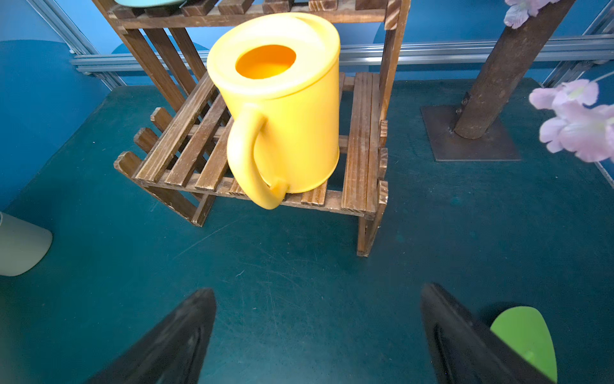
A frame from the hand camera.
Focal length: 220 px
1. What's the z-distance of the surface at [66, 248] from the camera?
391 millimeters.
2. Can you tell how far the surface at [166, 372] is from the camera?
73 millimeters.
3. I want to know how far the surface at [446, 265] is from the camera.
312 millimeters.
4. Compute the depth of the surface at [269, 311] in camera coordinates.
307 millimeters.
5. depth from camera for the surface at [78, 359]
301 millimeters.
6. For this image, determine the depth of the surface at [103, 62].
587 millimeters.
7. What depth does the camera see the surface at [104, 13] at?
226 millimeters.
